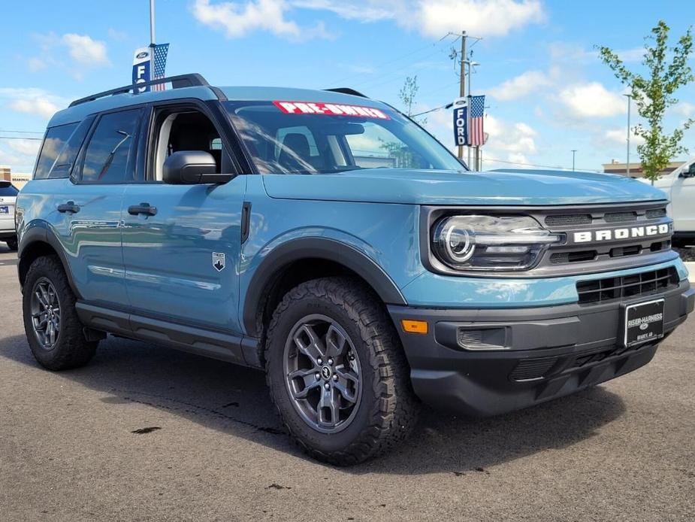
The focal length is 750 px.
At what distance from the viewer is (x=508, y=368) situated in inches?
124

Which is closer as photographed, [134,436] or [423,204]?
[423,204]

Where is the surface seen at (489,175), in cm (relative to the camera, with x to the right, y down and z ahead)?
(69, -41, 365)

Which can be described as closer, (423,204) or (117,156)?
(423,204)

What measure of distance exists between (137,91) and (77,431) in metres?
2.58

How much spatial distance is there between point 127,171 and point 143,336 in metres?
1.11

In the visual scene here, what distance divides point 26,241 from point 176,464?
9.80 feet

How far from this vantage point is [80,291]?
17.4 ft

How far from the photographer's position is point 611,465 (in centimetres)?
349

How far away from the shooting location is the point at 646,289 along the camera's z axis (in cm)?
360

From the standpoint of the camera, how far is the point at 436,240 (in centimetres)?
314

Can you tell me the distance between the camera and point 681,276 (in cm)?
386

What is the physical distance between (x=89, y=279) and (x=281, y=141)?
72.9 inches

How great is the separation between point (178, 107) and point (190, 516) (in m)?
2.64

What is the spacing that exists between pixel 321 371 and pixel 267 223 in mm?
785

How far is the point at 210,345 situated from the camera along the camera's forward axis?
4207 millimetres

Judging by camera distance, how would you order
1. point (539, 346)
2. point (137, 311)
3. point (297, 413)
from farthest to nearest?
1. point (137, 311)
2. point (297, 413)
3. point (539, 346)

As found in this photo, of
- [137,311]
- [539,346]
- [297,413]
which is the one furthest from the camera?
[137,311]

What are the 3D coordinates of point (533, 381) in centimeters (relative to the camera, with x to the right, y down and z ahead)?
(80, 52, 324)

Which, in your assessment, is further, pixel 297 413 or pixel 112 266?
pixel 112 266

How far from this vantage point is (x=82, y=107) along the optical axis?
5.74 metres

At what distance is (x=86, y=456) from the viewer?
377 cm

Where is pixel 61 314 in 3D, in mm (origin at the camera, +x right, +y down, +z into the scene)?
(-2096, 388, 5508)
